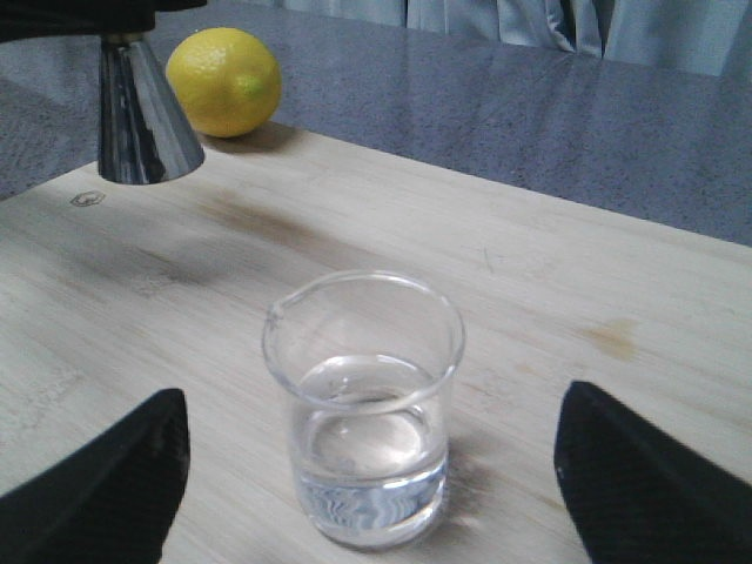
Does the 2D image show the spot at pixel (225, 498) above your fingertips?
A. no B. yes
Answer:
A
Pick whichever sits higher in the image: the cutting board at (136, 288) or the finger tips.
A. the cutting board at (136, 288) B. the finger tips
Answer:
A
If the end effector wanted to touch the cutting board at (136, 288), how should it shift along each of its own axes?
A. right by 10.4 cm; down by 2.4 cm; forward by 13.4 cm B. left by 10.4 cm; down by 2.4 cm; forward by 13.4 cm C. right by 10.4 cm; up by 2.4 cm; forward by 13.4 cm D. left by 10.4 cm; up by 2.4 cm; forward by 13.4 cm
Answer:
B
